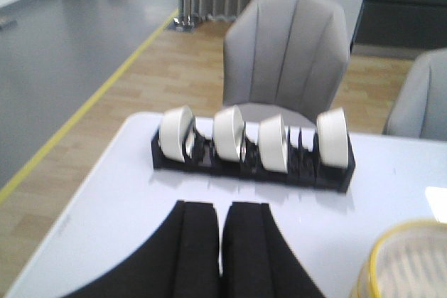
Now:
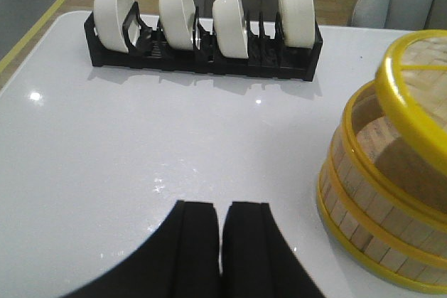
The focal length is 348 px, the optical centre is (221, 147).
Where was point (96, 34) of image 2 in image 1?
[159, 145]
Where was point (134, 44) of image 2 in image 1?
[189, 154]
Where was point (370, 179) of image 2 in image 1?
out of view
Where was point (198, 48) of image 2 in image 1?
[243, 159]
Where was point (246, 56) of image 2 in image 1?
[285, 171]
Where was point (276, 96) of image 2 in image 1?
[312, 208]
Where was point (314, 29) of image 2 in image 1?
[347, 153]
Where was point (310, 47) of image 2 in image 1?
[345, 167]
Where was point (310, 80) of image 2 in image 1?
[344, 192]
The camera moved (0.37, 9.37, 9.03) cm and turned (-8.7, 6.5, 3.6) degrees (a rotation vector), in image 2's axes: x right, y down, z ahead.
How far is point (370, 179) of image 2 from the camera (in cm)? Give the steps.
Same point in image 1: out of view, so can't triangulate
Depth: about 32.0 cm
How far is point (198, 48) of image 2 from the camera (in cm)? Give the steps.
Same point in image 1: (243, 159)
Lens distortion: small
Without the rotation = (243, 159) rotated by (8.7, -6.5, -3.6) degrees = (202, 106)
Disparity in y = 106 - 48 = 58 px
Pixels from centre = 106 - 147 = -41 px
Depth = (focal length * move down - pixels from centre * move ahead) / disparity = (348 * 9.37 - (-41) * 9.03) / 58 = (3260.76 - (-370.23)) / 58 = 3630.99 / 58 = 62.6 cm
